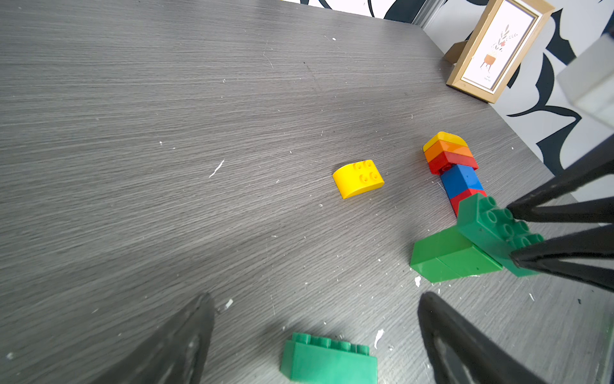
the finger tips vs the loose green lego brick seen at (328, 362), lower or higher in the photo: Higher
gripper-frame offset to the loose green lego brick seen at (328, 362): Right: 1.1 cm, then down: 7.6 cm, then forward: 1.5 cm
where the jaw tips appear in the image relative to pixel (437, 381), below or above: Above
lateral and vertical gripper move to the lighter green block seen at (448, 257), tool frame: Right: 12.4 cm, then down: 5.7 cm
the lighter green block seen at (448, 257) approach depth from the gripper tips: 8.5 cm
